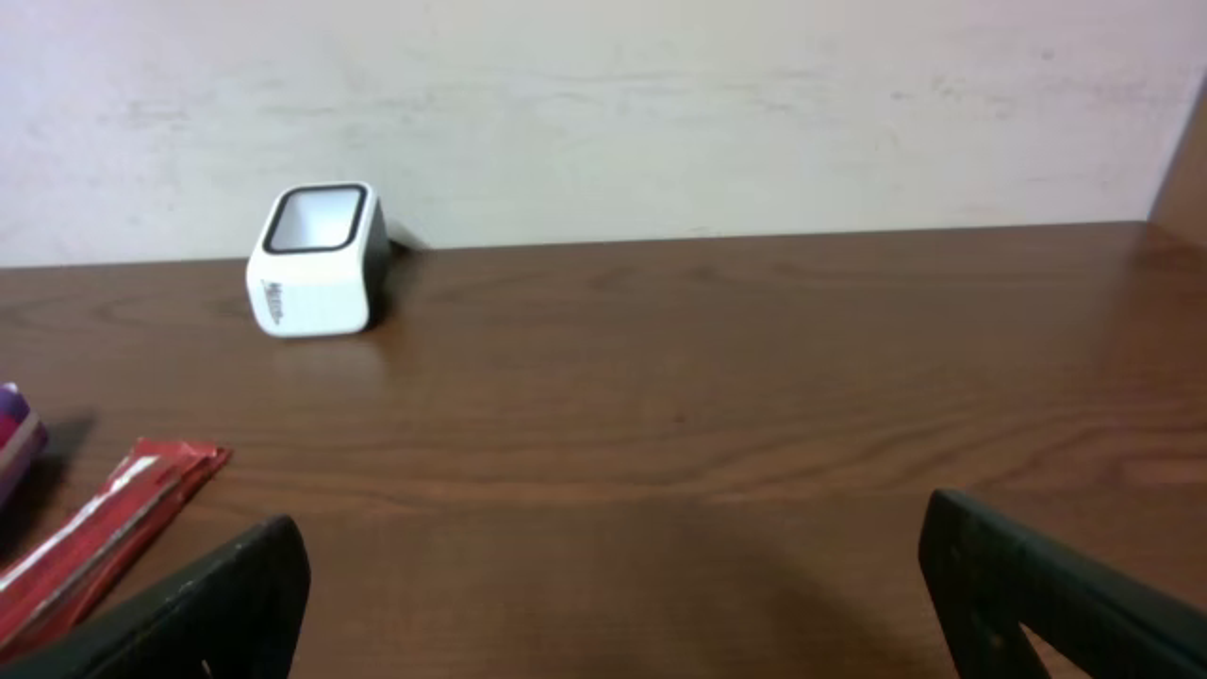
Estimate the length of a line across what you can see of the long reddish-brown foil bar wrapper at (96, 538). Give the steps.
Physical span ≈ 3.5 cm
Edge pixels: (75, 516), (125, 567)
Span in the image = √((125 - 75)² + (567 - 516)²) = 71 px
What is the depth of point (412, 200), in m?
0.594
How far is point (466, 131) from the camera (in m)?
0.560
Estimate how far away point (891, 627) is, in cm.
25.6
